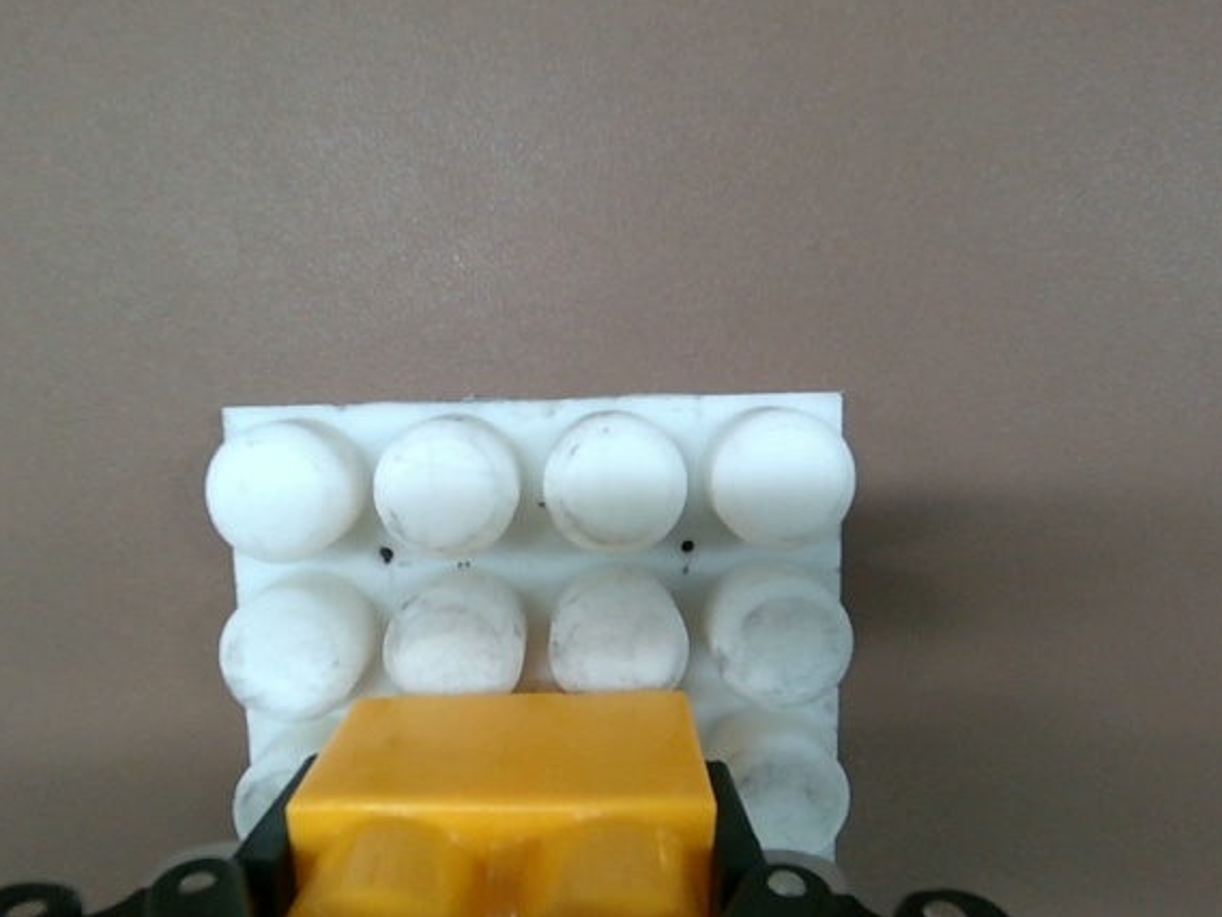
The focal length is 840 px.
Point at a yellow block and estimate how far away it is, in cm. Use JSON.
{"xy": [488, 838], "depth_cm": 11.7}
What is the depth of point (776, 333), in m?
0.17
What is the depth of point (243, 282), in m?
0.17
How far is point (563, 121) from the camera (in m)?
0.17
